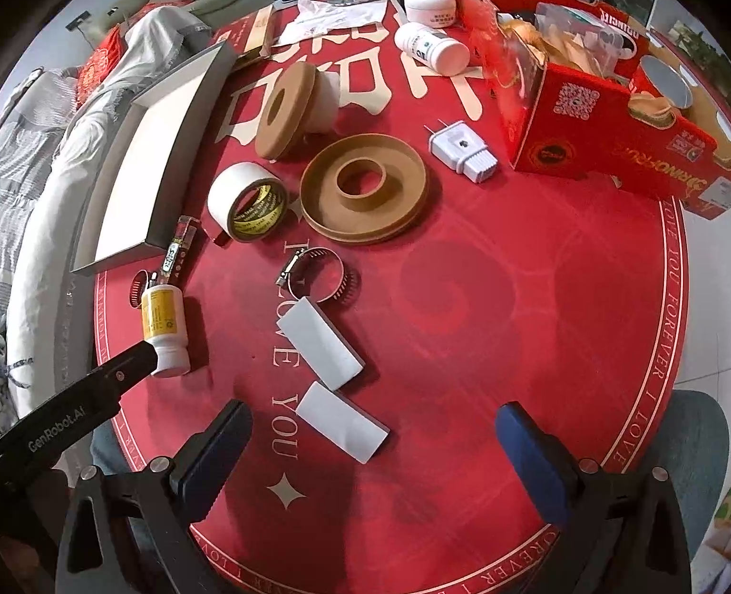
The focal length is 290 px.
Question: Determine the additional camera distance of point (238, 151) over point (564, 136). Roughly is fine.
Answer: about 0.11 meters

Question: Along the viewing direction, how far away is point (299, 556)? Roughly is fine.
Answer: about 0.14 meters

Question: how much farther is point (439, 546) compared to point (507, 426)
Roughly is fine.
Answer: about 0.03 meters

